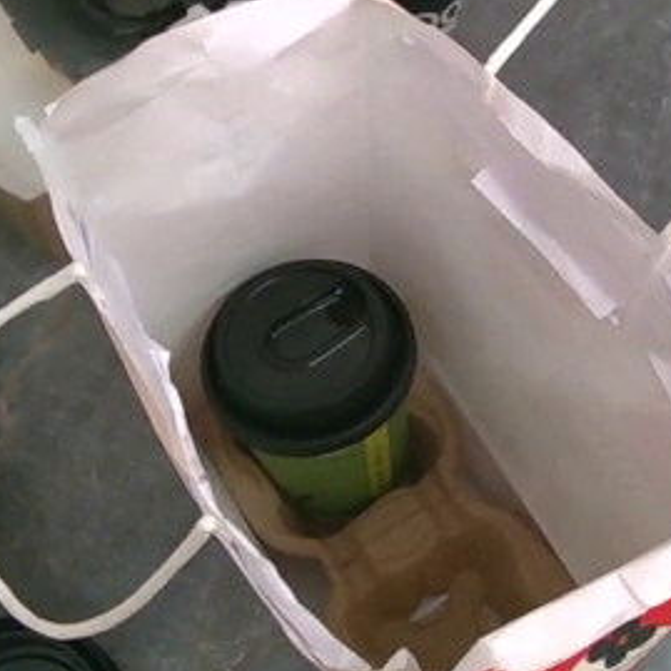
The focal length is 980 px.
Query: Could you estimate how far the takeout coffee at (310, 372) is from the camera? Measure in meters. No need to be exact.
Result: roughly 0.39 m
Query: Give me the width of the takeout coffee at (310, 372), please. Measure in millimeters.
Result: roughly 83 mm
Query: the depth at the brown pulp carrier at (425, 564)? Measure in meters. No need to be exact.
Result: roughly 0.44 m
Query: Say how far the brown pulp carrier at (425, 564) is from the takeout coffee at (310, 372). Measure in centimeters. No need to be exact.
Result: roughly 12 cm
